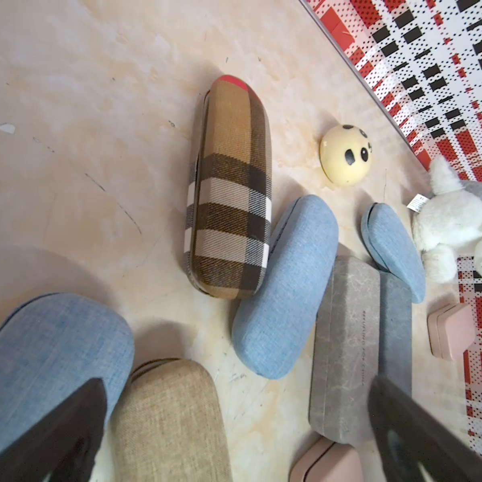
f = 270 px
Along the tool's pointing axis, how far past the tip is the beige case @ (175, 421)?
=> roughly 2.4 cm
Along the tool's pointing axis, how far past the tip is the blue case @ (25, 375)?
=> roughly 1.2 cm
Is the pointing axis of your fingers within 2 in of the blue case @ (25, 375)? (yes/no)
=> no
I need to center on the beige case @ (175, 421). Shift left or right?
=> left
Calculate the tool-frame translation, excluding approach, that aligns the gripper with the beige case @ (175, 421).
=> 3.2 cm left; 5.7 cm down
